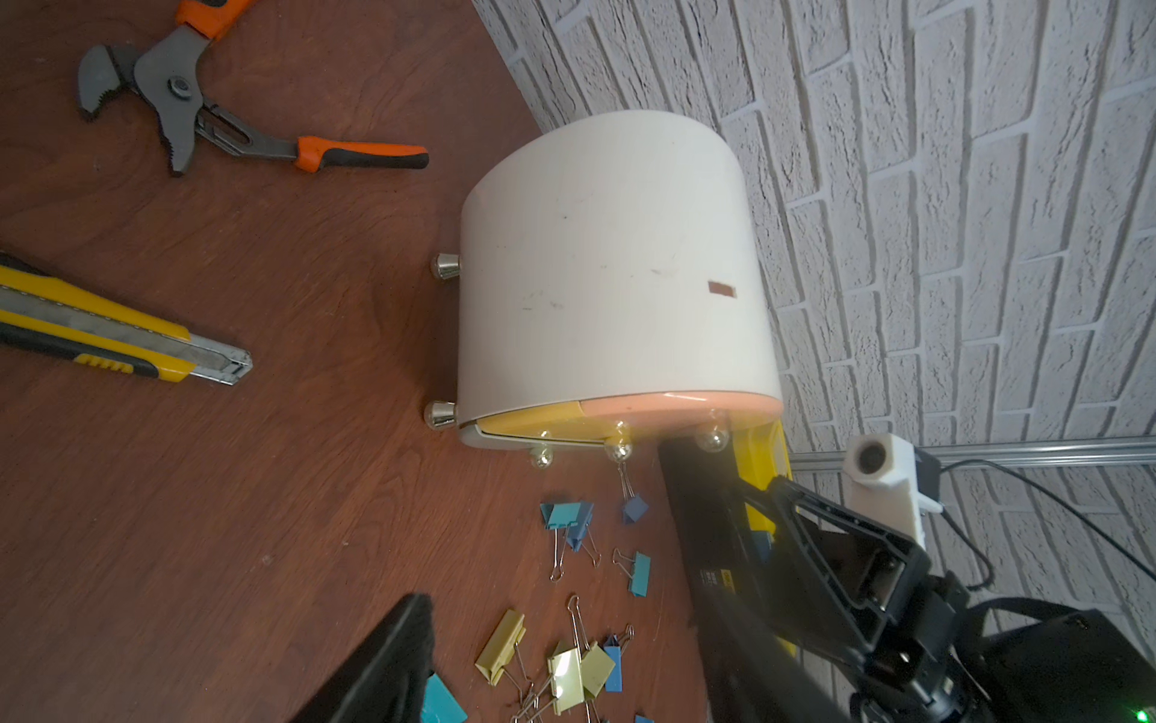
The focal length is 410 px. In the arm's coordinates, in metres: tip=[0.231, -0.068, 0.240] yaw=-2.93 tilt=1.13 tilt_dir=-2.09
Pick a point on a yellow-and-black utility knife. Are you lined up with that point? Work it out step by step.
Yellow-and-black utility knife: at (162, 344)
Spot straight below the gripper: (230, 538)
Error right in the picture ~ -0.048 m
Error up in the picture ~ 0.090 m
Picture right, in the arm's axes = (cos(yaw), sin(yaw)) = (cos(-2.93), sin(-2.93)) = (-0.978, -0.210)
Picture up, in the arm's axes = (-sin(yaw), cos(yaw)) = (0.210, -0.978)
Move = error right * picture right + error up * picture up = -0.048 * (-0.978, -0.210) + 0.090 * (0.210, -0.978) = (0.066, -0.078) m
New position = tip + move = (0.231, -0.068) + (0.066, -0.078) = (0.297, -0.146) m
Distance to move = sqrt(0.066**2 + (-0.078)**2) = 0.102 m
Lined up (within 0.02 m)? 0.102 >= 0.02, so no
